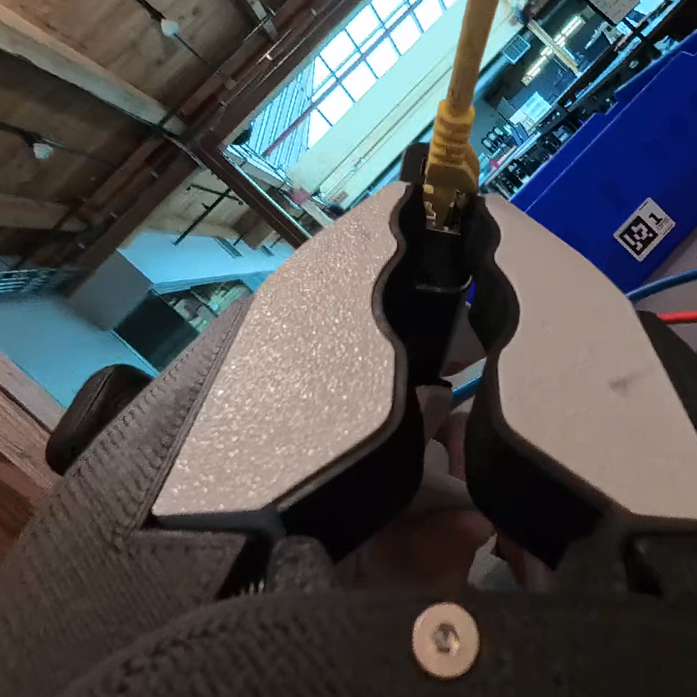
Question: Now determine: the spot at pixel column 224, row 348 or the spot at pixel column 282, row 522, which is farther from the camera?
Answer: spot at pixel column 224, row 348

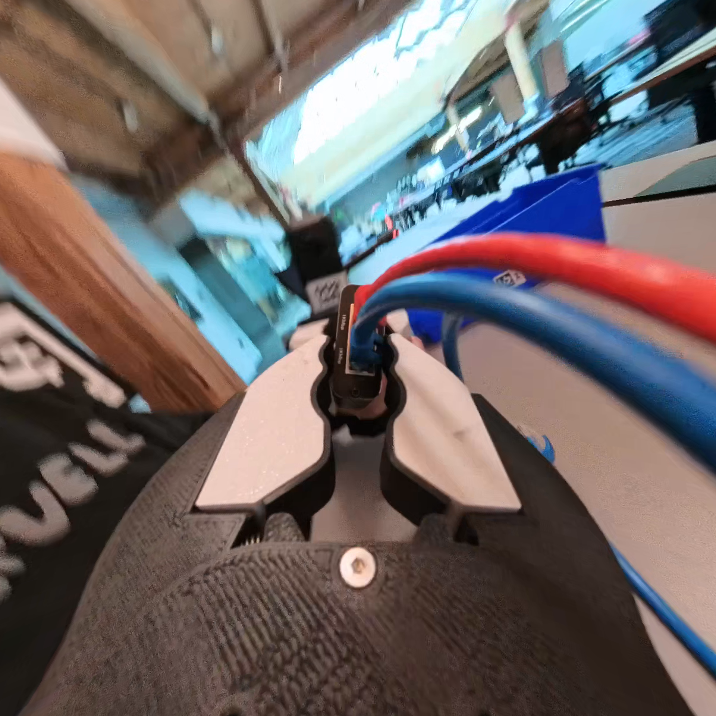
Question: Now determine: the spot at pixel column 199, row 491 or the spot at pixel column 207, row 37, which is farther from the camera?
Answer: spot at pixel column 207, row 37

